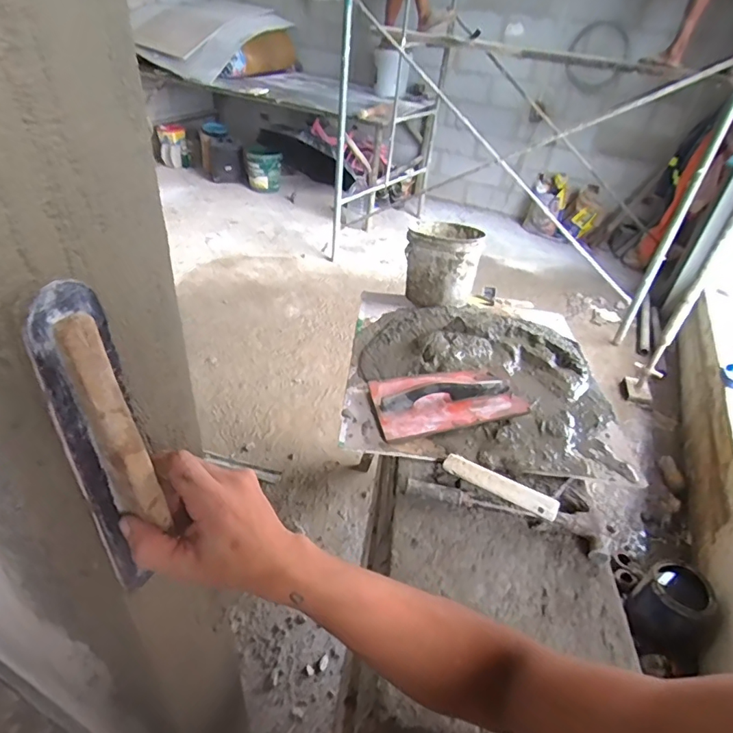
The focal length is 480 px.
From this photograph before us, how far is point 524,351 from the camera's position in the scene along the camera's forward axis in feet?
3.646

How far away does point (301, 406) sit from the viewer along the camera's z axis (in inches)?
85.42

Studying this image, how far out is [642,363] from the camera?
2399 mm

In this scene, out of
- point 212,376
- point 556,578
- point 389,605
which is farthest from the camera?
point 212,376

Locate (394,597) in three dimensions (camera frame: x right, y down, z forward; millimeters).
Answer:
(21, 176, 366)

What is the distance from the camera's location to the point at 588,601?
68.9 cm

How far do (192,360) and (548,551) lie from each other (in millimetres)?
1963

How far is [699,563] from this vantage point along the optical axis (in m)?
1.591

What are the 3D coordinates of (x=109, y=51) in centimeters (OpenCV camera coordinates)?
(-11.7, -14.4, 22.0)

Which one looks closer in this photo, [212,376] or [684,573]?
[684,573]

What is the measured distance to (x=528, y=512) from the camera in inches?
30.46

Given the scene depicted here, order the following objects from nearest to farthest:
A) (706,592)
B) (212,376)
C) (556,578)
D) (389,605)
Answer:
(389,605)
(556,578)
(706,592)
(212,376)

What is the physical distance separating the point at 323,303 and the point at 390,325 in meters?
1.802

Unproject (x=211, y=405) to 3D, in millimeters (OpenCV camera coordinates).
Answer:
(-664, 169, 2053)

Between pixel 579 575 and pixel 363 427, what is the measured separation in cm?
42.4

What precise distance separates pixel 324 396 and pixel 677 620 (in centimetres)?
151.5

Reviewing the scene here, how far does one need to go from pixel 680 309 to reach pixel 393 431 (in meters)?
1.843

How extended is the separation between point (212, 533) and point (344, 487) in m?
1.540

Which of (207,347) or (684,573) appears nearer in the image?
(684,573)

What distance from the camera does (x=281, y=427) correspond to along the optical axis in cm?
204.9

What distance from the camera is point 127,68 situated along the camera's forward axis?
9.02 inches

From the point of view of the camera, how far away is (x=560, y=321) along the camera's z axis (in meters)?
1.290

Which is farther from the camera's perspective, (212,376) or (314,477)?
(212,376)
